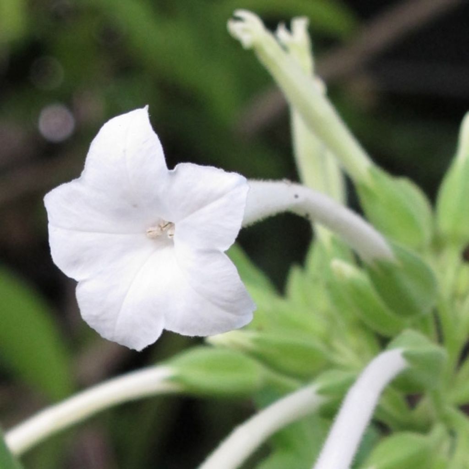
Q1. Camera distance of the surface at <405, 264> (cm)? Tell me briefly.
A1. From the lens, the surface at <405, 264> is about 17.8 cm away.

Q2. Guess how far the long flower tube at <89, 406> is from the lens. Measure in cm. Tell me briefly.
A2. Looking through the camera, the long flower tube at <89, 406> is about 19.7 cm away.

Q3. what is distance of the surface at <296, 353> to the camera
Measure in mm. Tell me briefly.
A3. Relative to the camera, the surface at <296, 353> sits at a depth of 188 mm.

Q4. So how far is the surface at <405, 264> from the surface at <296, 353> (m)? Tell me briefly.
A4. The real-world distance between the surface at <405, 264> and the surface at <296, 353> is approximately 0.023 m.

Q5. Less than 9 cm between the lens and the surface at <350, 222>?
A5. no

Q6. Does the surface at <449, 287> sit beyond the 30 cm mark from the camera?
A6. no

